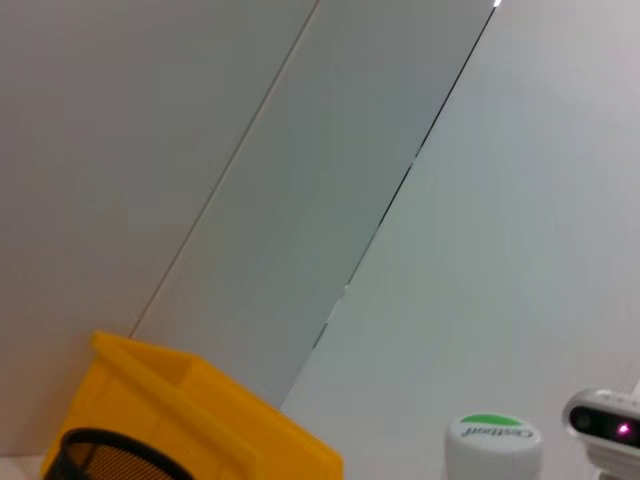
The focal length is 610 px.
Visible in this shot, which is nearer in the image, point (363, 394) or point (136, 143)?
point (136, 143)

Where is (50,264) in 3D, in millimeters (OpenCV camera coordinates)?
(-191, 16, 447)

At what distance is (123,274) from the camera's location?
1.678 feet

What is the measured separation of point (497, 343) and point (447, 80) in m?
0.392

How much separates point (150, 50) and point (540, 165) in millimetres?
607

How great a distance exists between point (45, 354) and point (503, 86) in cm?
73.1

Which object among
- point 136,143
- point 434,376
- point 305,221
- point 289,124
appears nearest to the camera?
point 136,143

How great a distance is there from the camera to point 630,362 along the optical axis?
2.514 ft

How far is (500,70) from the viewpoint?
36.33 inches

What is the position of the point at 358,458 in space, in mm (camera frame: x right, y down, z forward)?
(63, 300, 848)

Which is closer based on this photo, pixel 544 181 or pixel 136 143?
pixel 136 143

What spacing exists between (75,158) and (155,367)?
0.208m

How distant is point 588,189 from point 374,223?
29.4 cm

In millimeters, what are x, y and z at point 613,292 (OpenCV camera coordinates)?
(386, 65, 791)

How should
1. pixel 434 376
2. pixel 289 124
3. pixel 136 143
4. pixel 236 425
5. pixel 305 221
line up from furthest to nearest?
pixel 434 376 → pixel 305 221 → pixel 289 124 → pixel 236 425 → pixel 136 143

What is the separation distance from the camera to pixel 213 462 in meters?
0.409

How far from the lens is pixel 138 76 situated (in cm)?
44.2

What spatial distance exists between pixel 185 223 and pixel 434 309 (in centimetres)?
43.9

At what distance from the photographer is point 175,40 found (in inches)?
18.00

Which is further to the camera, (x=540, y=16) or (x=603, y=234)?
(x=540, y=16)

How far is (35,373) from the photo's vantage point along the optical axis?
477 millimetres

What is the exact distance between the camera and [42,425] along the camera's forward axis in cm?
50.7

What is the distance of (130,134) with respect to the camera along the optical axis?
45.8 cm
